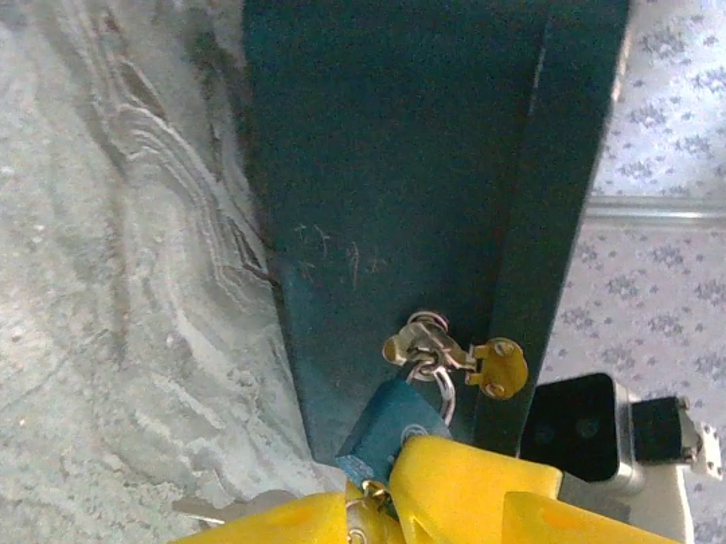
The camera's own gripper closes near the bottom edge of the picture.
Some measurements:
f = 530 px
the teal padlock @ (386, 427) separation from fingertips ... 2.9 centimetres.
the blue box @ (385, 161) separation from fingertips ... 7.4 centimetres.
